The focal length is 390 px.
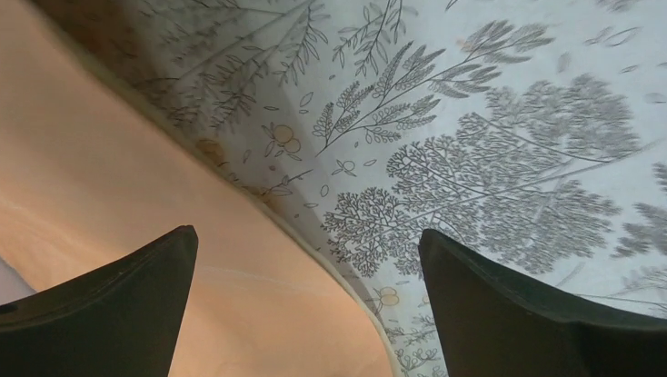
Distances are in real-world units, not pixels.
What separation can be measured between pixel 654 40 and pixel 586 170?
0.187ft

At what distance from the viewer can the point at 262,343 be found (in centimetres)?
26.9

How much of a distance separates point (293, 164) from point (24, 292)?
24.9 centimetres

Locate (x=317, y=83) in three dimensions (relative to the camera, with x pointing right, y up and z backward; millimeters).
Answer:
(-8, 48, -179)

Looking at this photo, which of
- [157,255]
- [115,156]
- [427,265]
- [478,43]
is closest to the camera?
[157,255]

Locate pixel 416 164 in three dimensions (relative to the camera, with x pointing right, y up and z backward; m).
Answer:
(0.040, 0.012, -0.193)

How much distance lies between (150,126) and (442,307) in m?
0.166

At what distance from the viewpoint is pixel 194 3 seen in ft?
0.552

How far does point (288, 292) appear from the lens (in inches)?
9.64

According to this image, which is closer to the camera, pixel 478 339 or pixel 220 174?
pixel 478 339

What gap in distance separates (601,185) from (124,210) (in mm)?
253

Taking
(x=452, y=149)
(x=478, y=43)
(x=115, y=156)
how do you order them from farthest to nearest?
(x=115, y=156) → (x=452, y=149) → (x=478, y=43)

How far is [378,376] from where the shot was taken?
27.3 cm

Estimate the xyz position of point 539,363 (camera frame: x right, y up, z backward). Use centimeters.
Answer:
(3.8, -3.2, -7.3)

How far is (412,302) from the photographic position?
0.238 meters

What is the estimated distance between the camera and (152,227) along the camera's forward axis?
0.764 feet

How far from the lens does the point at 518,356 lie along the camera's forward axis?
0.081 meters

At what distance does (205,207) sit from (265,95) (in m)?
0.078

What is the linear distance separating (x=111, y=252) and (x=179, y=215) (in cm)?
6.3

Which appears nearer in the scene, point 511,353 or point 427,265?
point 511,353

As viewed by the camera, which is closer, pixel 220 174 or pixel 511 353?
pixel 511 353

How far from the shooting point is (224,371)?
0.285m

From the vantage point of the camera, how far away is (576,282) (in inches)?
8.44
